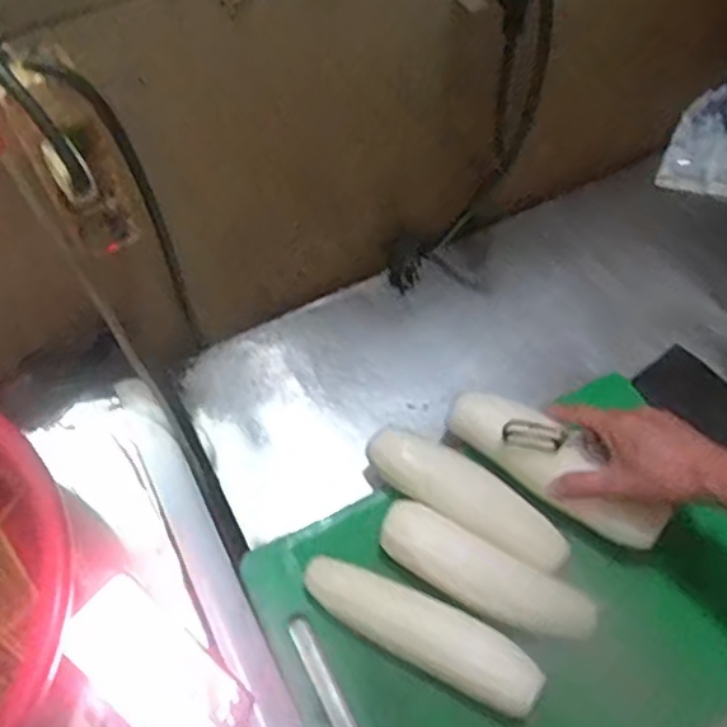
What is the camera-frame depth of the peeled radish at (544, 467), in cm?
71.9
